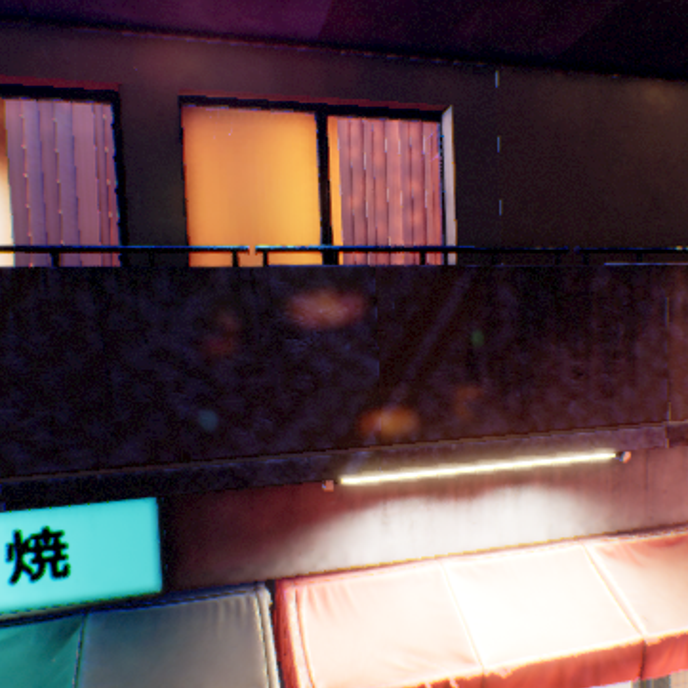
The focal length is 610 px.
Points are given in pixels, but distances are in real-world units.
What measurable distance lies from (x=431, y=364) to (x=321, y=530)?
1739 millimetres

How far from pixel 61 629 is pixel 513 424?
3260 mm

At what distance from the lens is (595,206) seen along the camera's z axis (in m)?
5.41

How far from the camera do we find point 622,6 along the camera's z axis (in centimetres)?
441

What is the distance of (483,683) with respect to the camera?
4014 millimetres

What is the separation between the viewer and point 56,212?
186 inches

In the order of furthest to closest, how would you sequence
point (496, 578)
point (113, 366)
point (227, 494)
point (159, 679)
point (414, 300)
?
point (496, 578), point (227, 494), point (159, 679), point (414, 300), point (113, 366)

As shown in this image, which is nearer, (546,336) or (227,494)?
(546,336)

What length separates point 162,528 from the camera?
4.20 meters

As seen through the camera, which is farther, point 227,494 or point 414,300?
point 227,494

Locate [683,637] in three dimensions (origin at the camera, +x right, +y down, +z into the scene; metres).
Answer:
(2.54, 2.20, 4.38)

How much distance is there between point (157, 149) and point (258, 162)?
2.95 feet

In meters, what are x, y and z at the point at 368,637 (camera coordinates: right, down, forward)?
(0.18, 2.11, 4.27)

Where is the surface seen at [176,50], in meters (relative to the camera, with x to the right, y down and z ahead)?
(-1.22, -2.14, 4.61)

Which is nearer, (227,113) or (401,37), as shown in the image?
(401,37)

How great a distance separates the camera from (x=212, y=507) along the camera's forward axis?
438 centimetres

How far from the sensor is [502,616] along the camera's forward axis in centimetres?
446

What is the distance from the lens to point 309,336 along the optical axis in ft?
11.3

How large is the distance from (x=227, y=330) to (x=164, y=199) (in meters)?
1.71

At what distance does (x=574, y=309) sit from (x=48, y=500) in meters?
3.23

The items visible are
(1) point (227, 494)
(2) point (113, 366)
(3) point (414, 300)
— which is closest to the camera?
(2) point (113, 366)

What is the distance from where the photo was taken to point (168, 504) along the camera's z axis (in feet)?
14.1

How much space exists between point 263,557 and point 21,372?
2216mm
